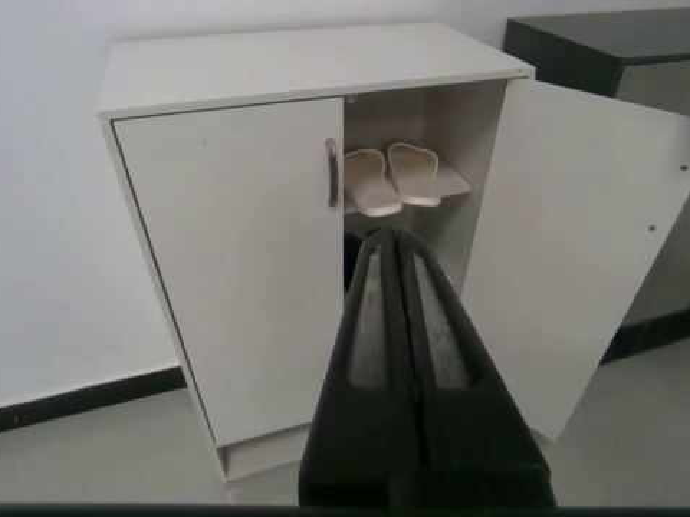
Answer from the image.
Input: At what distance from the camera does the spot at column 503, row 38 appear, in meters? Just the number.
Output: 0.89
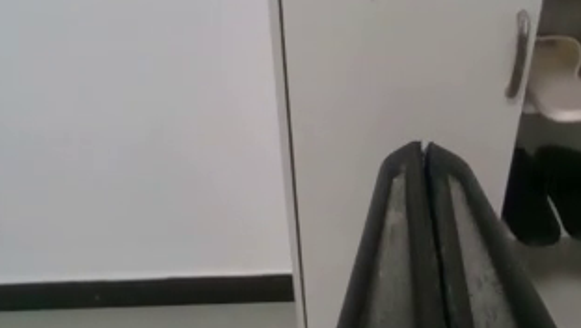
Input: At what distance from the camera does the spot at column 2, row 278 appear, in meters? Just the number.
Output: 1.24
